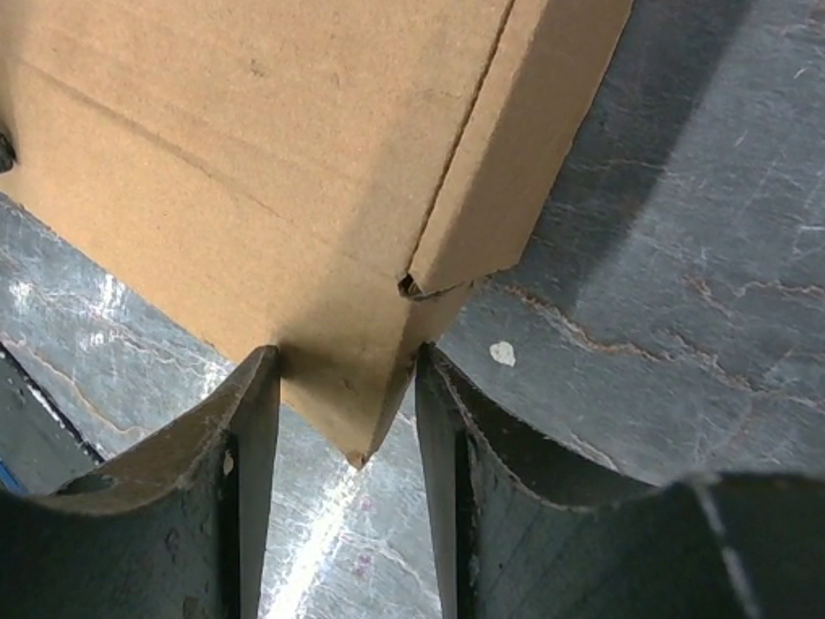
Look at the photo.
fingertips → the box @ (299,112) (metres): 0.058
